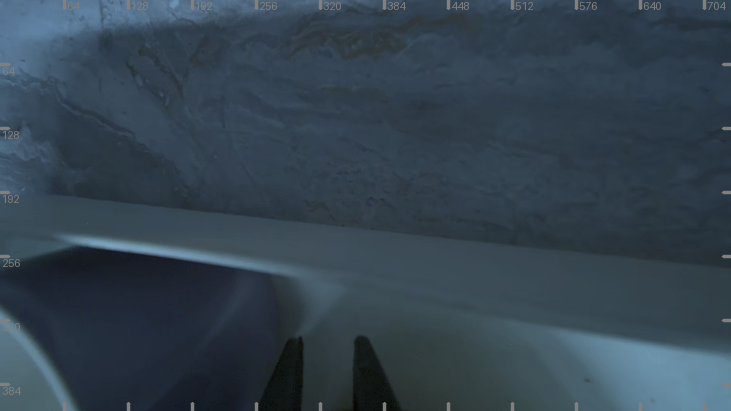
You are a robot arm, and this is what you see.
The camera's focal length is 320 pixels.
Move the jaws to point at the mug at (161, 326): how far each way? Left 42mm, then up 17mm
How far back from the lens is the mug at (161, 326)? 83mm
